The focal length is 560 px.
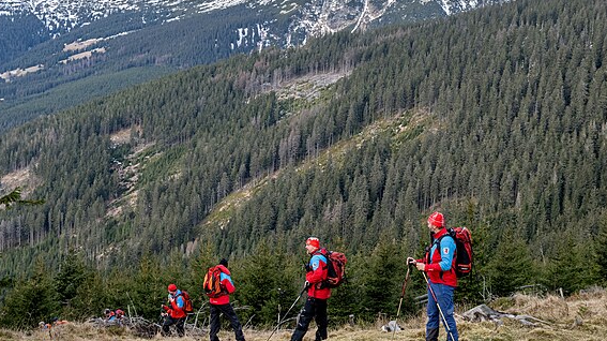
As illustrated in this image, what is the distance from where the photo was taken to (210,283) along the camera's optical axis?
17070mm

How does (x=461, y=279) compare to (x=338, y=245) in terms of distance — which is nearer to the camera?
(x=461, y=279)

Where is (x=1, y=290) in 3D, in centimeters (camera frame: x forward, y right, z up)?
(2251, -1227, -486)

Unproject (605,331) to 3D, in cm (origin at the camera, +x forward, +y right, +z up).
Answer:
(1566, 835, -446)

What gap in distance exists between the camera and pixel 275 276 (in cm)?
3816

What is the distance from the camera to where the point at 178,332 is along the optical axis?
21.2 m

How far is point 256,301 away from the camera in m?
37.9

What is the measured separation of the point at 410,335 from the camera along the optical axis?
15405mm

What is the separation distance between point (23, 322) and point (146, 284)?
33.6ft

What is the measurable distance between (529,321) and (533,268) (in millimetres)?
32376

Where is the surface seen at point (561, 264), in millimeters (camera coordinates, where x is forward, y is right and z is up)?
(44985, 20528, -7465)

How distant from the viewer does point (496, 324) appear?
647 inches

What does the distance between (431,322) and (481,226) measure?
2886 centimetres

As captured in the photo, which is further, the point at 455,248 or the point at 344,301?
the point at 344,301

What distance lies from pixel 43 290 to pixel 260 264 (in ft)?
47.3

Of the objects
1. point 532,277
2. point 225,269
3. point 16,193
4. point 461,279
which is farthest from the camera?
point 532,277

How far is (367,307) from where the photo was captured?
39.2 m

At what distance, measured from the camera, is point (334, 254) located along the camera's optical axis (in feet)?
49.6

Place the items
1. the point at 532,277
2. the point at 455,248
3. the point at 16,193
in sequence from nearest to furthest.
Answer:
1. the point at 455,248
2. the point at 16,193
3. the point at 532,277

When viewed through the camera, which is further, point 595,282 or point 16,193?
point 595,282

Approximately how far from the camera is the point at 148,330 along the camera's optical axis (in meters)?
21.9

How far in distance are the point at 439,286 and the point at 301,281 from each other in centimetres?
3599

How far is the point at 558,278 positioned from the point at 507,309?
1045 inches
